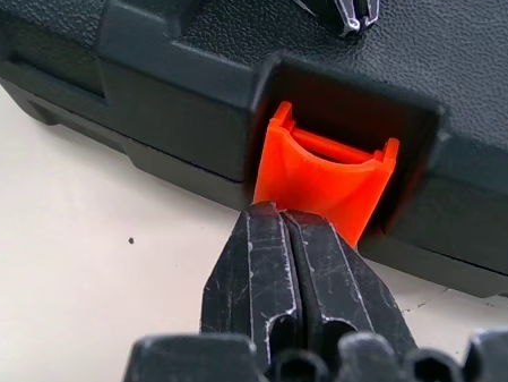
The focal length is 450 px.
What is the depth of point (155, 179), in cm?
14.8
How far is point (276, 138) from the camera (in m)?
0.09
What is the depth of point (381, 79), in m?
0.09
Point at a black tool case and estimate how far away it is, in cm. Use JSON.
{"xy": [480, 39], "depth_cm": 9.9}
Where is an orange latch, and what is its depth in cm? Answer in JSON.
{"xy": [327, 180], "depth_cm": 9.1}
